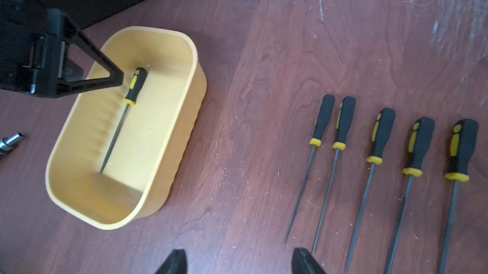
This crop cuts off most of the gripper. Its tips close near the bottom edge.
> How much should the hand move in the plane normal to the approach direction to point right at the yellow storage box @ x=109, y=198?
left 19.6 cm, then down 10.8 cm
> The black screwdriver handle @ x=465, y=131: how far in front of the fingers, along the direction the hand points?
about 13.2 cm
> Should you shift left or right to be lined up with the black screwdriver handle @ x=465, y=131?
right
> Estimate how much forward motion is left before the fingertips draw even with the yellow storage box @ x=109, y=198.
about 17.1 cm
